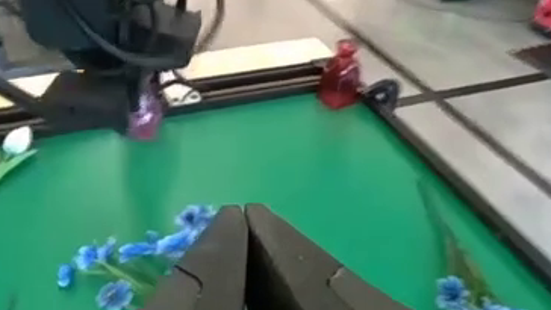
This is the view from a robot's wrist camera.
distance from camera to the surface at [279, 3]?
Close to 326.3 cm.
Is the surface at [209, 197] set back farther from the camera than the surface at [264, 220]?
Yes.
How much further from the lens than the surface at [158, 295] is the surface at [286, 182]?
Close to 64.2 cm.
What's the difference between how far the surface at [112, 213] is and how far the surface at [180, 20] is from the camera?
by 18.8 cm
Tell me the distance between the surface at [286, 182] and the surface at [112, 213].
Around 24.5 cm, point to point.
